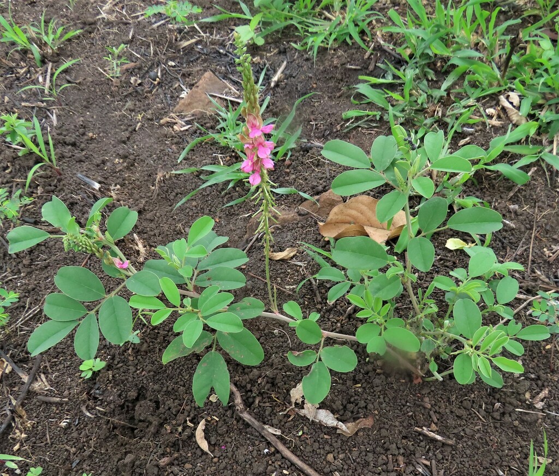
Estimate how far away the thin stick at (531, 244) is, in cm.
45.3
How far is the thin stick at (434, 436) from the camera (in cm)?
37.9
